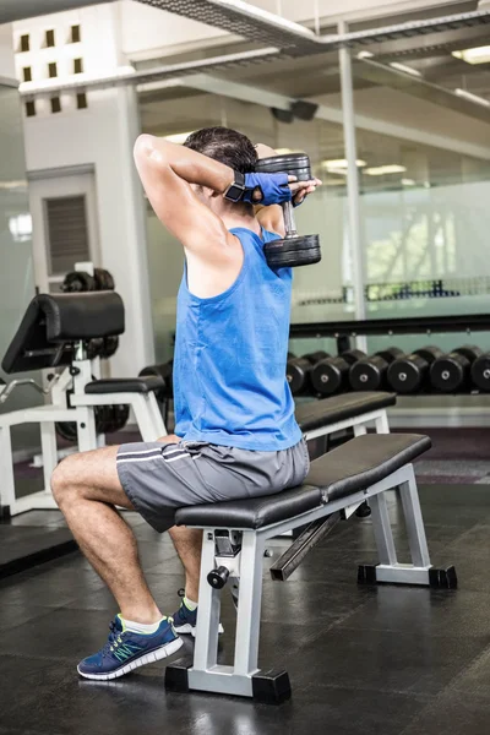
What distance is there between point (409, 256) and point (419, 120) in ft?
2.78

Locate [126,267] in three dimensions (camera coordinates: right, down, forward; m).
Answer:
(-0.84, -0.71, 7.57)

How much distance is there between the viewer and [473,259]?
259 inches

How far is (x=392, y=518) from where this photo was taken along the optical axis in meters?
4.21

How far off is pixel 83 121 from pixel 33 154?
492 mm

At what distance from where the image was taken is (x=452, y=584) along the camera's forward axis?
10.4 ft

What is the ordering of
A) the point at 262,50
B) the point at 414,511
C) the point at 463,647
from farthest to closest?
the point at 262,50 > the point at 414,511 > the point at 463,647

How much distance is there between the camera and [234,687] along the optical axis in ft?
7.97

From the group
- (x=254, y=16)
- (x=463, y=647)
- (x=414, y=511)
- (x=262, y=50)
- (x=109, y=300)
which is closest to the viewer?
(x=463, y=647)

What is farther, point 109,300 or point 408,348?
point 408,348

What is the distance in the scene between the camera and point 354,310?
22.9ft

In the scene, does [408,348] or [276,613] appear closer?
[276,613]

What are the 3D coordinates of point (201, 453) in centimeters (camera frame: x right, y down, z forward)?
(-10, 20, 246)

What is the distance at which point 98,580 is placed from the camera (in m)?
3.58

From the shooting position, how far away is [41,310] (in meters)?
4.45

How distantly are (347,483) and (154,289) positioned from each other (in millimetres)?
5108

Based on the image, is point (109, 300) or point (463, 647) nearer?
point (463, 647)

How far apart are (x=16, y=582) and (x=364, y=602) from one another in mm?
1246

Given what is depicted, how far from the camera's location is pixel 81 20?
7348mm

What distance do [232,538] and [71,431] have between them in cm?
356

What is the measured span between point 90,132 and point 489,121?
2798mm

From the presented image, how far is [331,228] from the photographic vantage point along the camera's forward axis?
702cm

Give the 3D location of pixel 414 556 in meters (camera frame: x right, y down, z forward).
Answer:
(0.51, 0.57, 3.24)
